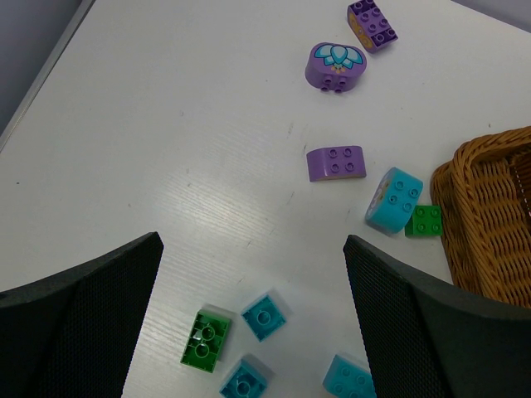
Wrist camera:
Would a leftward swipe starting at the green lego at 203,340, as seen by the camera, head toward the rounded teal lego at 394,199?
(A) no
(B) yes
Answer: A
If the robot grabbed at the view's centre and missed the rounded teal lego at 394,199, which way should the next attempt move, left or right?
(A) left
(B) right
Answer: B
